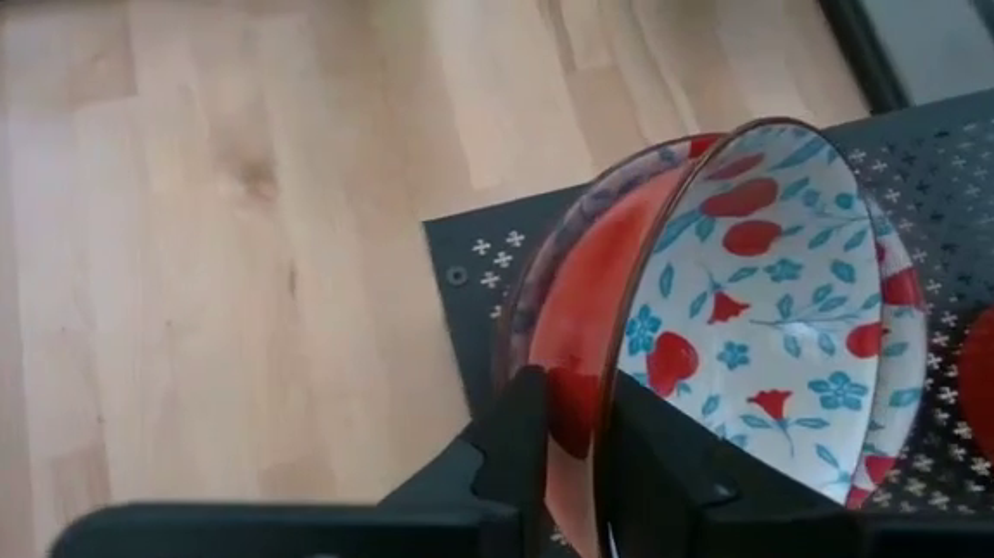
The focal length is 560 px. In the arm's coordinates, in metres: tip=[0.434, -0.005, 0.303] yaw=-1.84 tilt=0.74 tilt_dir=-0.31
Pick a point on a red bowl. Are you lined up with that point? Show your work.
Red bowl: pixel (571, 329)
Where the gripper would land if it went straight down: (565, 405)
Offset right in the image ~ 0.000 m
Offset up in the image ~ 0.012 m
Image right, in the arm's axes = (cos(yaw), sin(yaw)) = (cos(-1.84), sin(-1.84)) = (-0.266, -0.964)
Image up, in the arm's axes = (-sin(yaw), cos(yaw)) = (0.964, -0.266)
Move = offset right * image right + offset up * image up = 0.000 * (-0.266, -0.964) + 0.012 * (0.964, -0.266) = (0.012, -0.003) m
Goal = tip + move = (0.434, -0.005) + (0.012, -0.003) = (0.446, -0.008) m
Length of the move = sqrt(0.012**2 + (-0.003)**2) = 0.012 m
Lined up (within 0.02 m)? 0.012 < 0.02, so yes
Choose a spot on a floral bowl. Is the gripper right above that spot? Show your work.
Floral bowl: pixel (771, 296)
Where the gripper would land if it went straight down: (565, 405)
Offset right in the image ~ 0.069 m
Offset up in the image ~ 0.043 m
Image right, in the arm's axes = (cos(yaw), sin(yaw)) = (cos(-1.84), sin(-1.84)) = (-0.266, -0.964)
Image up, in the arm's axes = (-sin(yaw), cos(yaw)) = (0.964, -0.266)
Move = offset right * image right + offset up * image up = 0.069 * (-0.266, -0.964) + 0.043 * (0.964, -0.266) = (0.023, -0.078) m
Goal = tip + move = (0.434, -0.005) + (0.023, -0.078) = (0.457, -0.083) m
Length of the move = sqrt(0.023**2 + (-0.078)**2) = 0.081 m
Lined up (within 0.02 m)? 0.081 >= 0.02, so no
